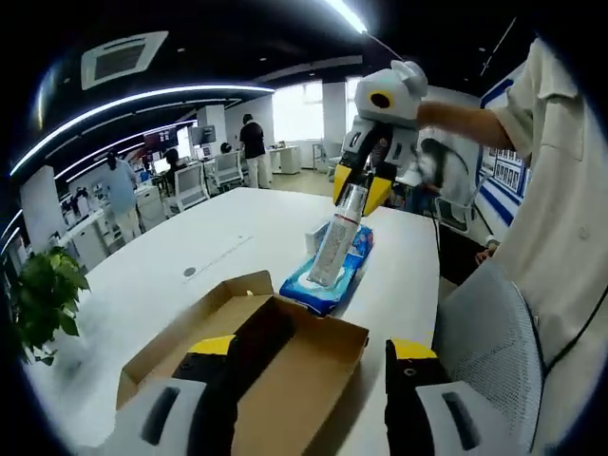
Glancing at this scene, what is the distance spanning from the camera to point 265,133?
4.675 m

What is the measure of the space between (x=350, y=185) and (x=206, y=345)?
207mm

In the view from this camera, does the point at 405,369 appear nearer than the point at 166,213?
Yes

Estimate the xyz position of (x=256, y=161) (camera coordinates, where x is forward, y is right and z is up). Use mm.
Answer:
(3230, -1024, 1535)

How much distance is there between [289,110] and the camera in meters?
4.233

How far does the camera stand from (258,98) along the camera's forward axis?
14.016ft

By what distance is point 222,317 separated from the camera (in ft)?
1.007

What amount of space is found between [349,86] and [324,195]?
2861 millimetres

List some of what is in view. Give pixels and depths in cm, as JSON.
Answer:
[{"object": "bottle", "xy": [339, 241], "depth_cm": 22.0}, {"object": "packet", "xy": [325, 294], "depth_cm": 36.6}, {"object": "box", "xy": [256, 356], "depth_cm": 27.5}]

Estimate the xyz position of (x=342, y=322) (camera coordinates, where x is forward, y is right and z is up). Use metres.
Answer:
(0.247, 0.038, -0.098)

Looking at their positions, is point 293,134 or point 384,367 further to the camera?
point 293,134

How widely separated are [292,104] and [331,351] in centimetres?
542.7

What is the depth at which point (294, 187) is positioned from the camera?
3.642 meters

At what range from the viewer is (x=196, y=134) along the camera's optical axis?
2583 millimetres

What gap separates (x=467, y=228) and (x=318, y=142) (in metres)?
4.023

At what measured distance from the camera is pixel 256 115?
451.3 centimetres

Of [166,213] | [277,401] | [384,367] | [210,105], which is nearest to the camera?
[277,401]

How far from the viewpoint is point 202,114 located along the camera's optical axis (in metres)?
4.026
